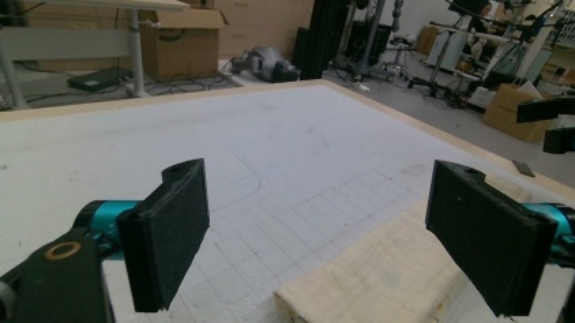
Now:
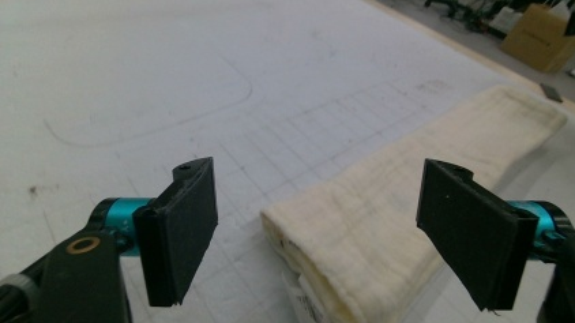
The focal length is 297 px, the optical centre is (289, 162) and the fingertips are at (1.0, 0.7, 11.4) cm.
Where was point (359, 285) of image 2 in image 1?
out of view
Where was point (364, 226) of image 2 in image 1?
[361, 302]
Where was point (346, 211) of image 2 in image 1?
[345, 289]
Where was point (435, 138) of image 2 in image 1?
[417, 219]
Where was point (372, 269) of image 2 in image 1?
out of view
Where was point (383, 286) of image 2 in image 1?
out of view
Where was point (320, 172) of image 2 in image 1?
[322, 254]
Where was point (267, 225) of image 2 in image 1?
[280, 303]
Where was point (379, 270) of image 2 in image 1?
out of view
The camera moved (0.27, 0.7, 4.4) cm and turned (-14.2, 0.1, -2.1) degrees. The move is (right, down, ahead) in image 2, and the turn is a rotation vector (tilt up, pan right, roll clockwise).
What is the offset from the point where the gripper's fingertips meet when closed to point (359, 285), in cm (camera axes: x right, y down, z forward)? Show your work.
Match in image 1: out of view, so can't triangulate
Estimated depth ≈ 12.9 cm
Right of the camera = (x - centre x) · depth / focal length = (359 - 289) · 12.9 / 297 = 3.0 cm
Down from the camera = (y - centre y) · depth / focal length = (285 - 162) · 12.9 / 297 = 5.3 cm
Offset = (right, down, depth) - fingertips = (3.0, 5.3, 12.9) - (1.0, 0.7, 11.4) = (2.0, 4.6, 1.5) cm
Would the fingertips close on that exact spot? no
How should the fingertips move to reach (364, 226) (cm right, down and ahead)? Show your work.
Match in image 1: (361, 302)
Lens distortion: small
With the camera's turn undone = (361, 302) rotated by (14.2, -0.1, 2.1) degrees = (351, 222)
Disparity in x = 351 - 364 = -13 px
Pixels from centre = 351 - 289 = 62 px
Depth = (focal length · move right - pixels from centre · move ahead) / disparity = (297 · 0.27 - 62 · 4.4) / (-13) = (80.19 - 272.8) / (-13) = -192.61 / (-13) = 14.8 cm
Right of the camera = (x - centre x) · depth / focal length = (364 - 289) · 14.8 / 297 = 3.7 cm
Down from the camera = (y - centre y) · depth / focal length = (226 - 162) · 14.8 / 297 = 3.2 cm
Offset = (right, down, depth) - fingertips = (3.7, 3.2, 14.8) - (1.0, 0.7, 11.4) = (2.7, 2.5, 3.4) cm
Would the fingertips close on that exact spot? no
